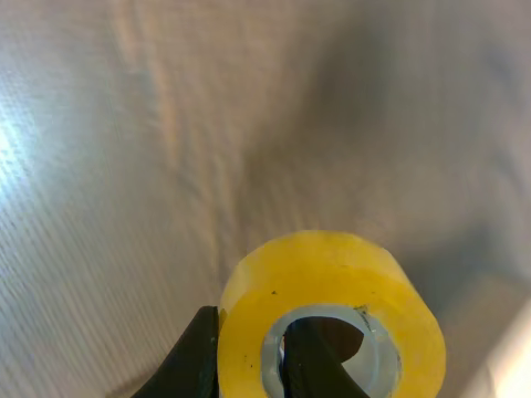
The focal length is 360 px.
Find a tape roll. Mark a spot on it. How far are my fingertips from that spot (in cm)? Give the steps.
Where the fingertips would meet: at (245, 326), depth ≈ 9.5 cm
Tape roll: at (319, 272), depth ≈ 7.7 cm
Forward = object depth − fingertip depth = 7.7 − 9.5 = -1.8 cm
Right of the fingertips ≈ 1.6 cm
Down from the fingertips ≈ -1.8 cm
Distance = √(forward² + right² + down²) = √((-1.8)² + 1.6² + (-1.8)²) = 3.0 cm
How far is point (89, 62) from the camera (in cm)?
19.4
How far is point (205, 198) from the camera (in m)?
0.232
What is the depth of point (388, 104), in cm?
26.1
